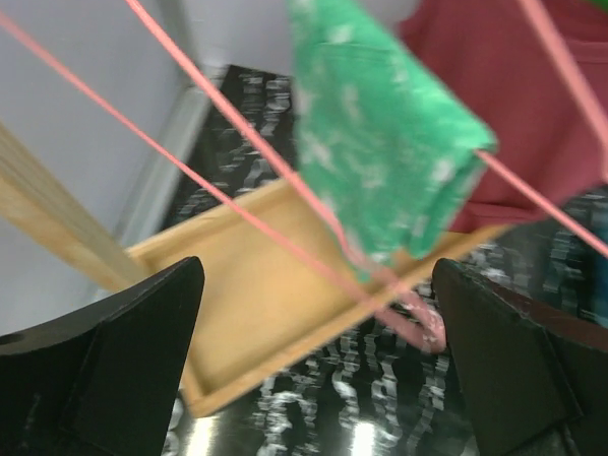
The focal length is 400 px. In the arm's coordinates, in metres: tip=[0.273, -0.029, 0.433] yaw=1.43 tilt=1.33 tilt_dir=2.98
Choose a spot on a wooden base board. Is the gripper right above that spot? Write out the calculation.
Wooden base board: at (269, 311)
Where the gripper would land: (294, 372)
Gap right in the image ≈ -0.039 m
Gap up in the image ≈ 0.079 m
Image right, in the arm's axes = (cos(yaw), sin(yaw)) = (cos(1.43), sin(1.43)) = (0.140, 0.990)
Image up, in the arm's axes = (-sin(yaw), cos(yaw)) = (-0.990, 0.140)
Move = gap right × image right + gap up × image up = -0.039 × (0.140, 0.990) + 0.079 × (-0.990, 0.140) = (-0.084, -0.028) m
Goal = tip + move = (0.273, -0.029) + (-0.084, -0.028) = (0.189, -0.057) m
Distance to move = √((-0.084)² + (-0.028)²) = 0.089 m
Lined up (within 0.02 m)? 0.089 ≥ 0.02, so no
